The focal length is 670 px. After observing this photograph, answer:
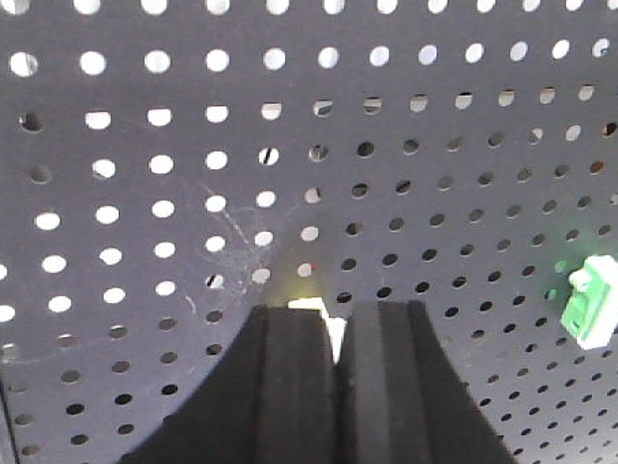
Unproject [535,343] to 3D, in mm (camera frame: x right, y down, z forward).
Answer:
(105, 51, 313)

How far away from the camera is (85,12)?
0.17 m

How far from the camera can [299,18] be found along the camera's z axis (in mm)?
191

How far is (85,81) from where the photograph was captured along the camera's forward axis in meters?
0.18

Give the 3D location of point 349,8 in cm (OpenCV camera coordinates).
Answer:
(1.2, -6.6, 19.3)

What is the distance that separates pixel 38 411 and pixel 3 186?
0.09 m

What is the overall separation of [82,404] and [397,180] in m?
0.14

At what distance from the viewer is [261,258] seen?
236 mm

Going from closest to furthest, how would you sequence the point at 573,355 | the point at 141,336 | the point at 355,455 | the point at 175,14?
the point at 355,455, the point at 175,14, the point at 141,336, the point at 573,355

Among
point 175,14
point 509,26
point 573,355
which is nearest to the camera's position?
point 175,14

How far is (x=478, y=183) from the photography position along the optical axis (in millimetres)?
246

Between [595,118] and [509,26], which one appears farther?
[595,118]

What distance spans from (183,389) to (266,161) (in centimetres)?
9.8

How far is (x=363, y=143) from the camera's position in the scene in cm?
22.5

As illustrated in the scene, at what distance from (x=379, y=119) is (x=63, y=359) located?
13.4cm

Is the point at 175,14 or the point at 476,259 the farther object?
the point at 476,259

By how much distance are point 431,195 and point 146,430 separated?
14.0 cm

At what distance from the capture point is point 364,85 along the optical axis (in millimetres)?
209

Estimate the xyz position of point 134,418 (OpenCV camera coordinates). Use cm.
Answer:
(-6.5, 6.9, 26.1)

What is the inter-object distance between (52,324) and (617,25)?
215 mm

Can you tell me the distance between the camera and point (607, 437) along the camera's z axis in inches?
15.37

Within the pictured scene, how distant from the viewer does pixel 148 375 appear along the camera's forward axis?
0.826 feet

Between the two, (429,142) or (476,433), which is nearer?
(476,433)
